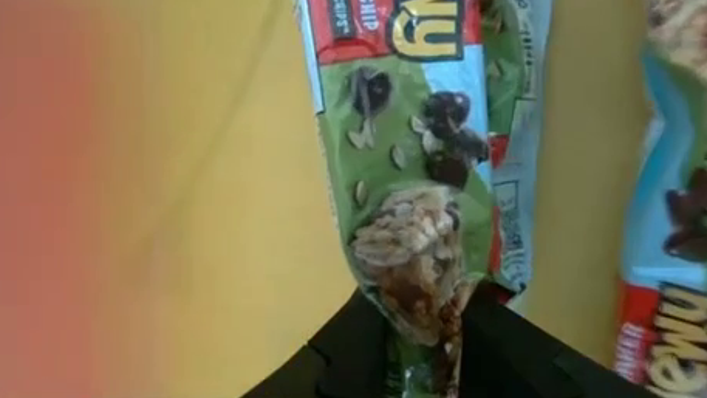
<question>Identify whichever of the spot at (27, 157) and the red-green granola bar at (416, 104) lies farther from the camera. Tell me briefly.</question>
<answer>I think the spot at (27, 157).</answer>
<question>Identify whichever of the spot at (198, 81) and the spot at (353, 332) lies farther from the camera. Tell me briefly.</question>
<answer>I think the spot at (198, 81).</answer>
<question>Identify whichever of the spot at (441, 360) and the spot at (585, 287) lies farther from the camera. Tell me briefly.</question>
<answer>I think the spot at (585, 287).</answer>
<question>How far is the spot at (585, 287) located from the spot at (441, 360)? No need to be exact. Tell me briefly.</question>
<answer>2 in or so.</answer>
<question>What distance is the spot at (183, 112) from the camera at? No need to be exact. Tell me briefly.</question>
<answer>It's 7 in away.</answer>
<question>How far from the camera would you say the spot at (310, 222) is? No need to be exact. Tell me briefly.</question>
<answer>Roughly 6 in.</answer>
